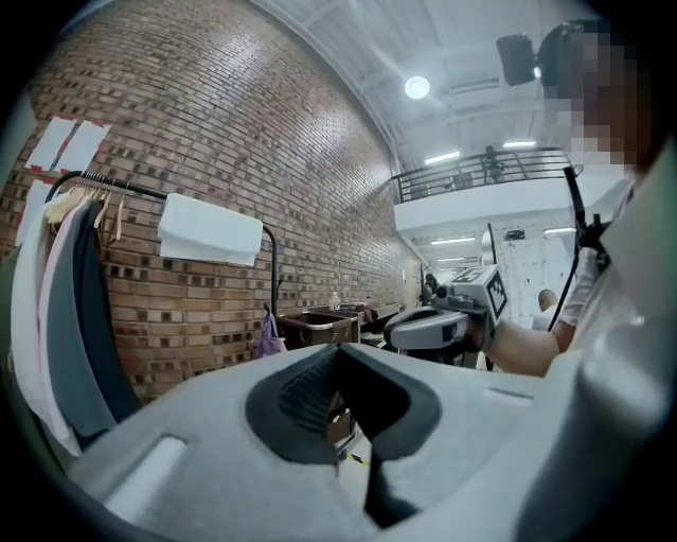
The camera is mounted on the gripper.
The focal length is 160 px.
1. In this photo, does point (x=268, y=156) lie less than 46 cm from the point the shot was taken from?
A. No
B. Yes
A
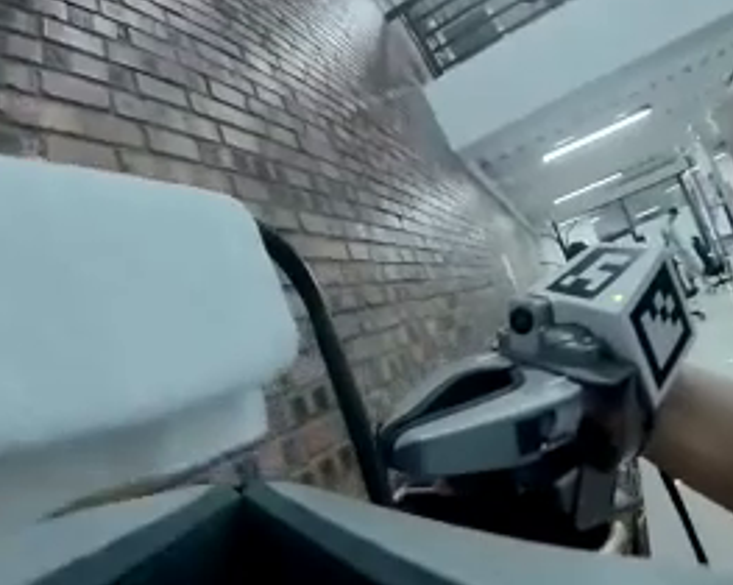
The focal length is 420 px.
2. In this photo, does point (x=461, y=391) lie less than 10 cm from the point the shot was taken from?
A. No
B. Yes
A
